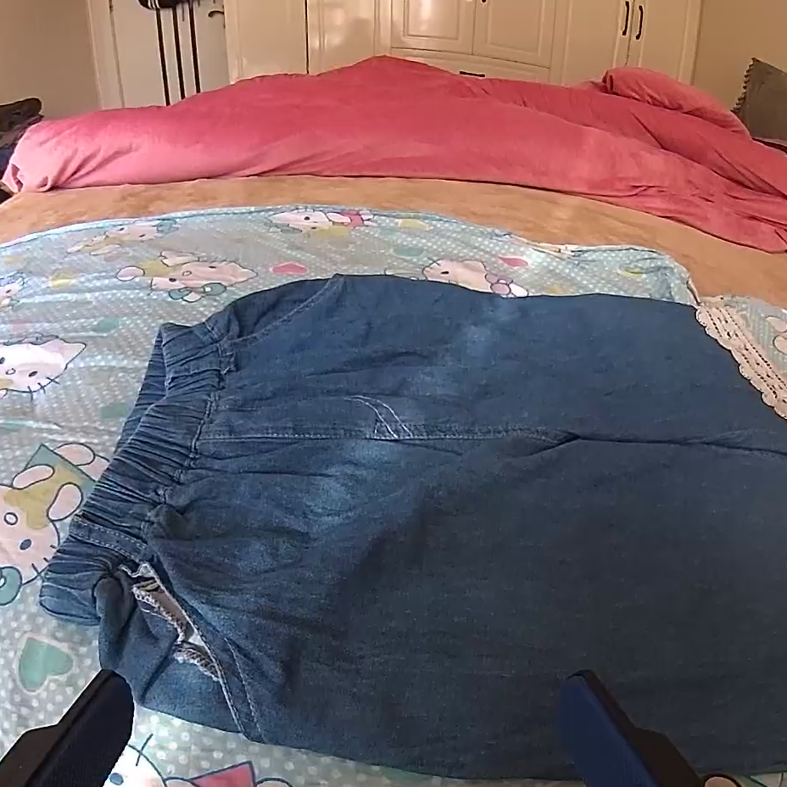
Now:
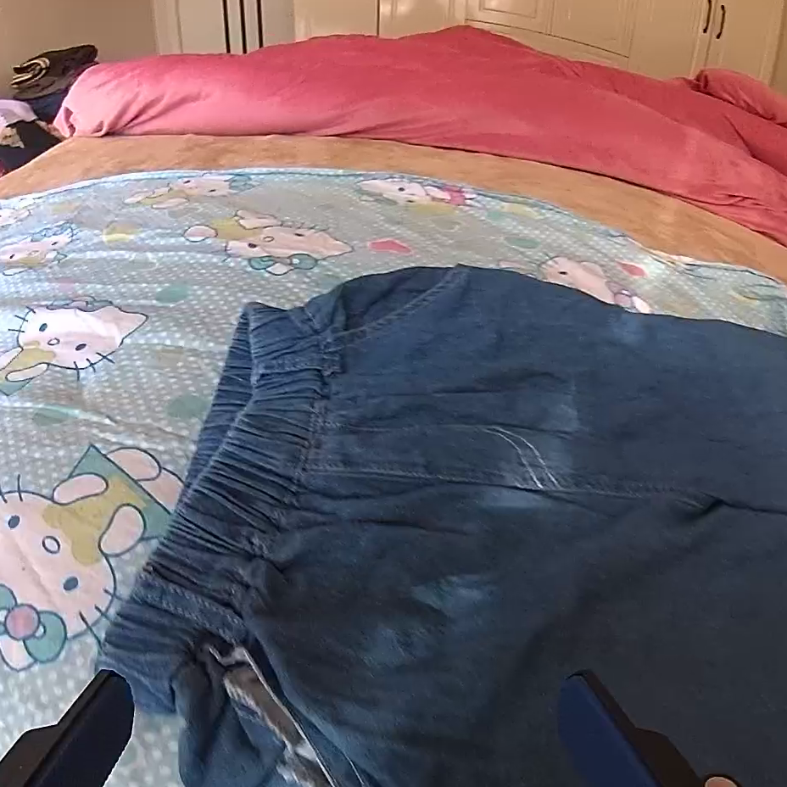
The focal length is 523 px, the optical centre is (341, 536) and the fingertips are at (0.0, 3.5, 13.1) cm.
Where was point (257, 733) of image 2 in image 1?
[156, 624]
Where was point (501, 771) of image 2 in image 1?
[355, 648]
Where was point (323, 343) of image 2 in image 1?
[220, 349]
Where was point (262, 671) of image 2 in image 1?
[161, 578]
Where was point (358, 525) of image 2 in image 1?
[239, 475]
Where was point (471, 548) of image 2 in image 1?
[332, 485]
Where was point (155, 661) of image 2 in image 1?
[82, 578]
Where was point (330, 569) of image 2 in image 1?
[217, 509]
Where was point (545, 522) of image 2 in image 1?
[397, 462]
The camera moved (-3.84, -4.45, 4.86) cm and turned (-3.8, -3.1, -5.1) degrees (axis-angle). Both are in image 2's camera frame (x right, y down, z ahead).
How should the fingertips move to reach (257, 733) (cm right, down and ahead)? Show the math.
Match in image 1: (156, 624)
Lens distortion: small
Without the rotation = (156, 624) rotated by (3.8, 3.1, 5.1) degrees = (183, 572)
Disparity in y = 572 - 733 = -161 px
Pixels from centre = 572 - 536 = 36 px
Depth = (focal length × move down - pixels from centre × move ahead) / disparity = (523 × (-4.45) - 36 × 4.86) / (-161) = (-2327.35 - 174.96) / (-161) = -2502.31 / (-161) = 15.5 cm
Right of the camera ≈ -2.7 cm
Down from the camera ≈ 6.2 cm
Offset = (right, down, depth) - fingertips = (-2.7, 6.2, 15.5) - (0.0, 3.5, 13.1) = (-2.7, 2.7, 2.4) cm
Between the fingers? no
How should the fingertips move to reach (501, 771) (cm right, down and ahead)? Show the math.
Match in image 1: (355, 648)
Lens distortion: too large to triangulate
Estimated depth ≈ 14.7 cm
Right of the camera ≈ 5.0 cm
Down from the camera ≈ 7.4 cm
Offset = (right, down, depth) - fingertips = (5.0, 7.4, 14.7) - (0.0, 3.5, 13.1) = (5.0, 3.9, 1.6) cm
Between the fingers? no
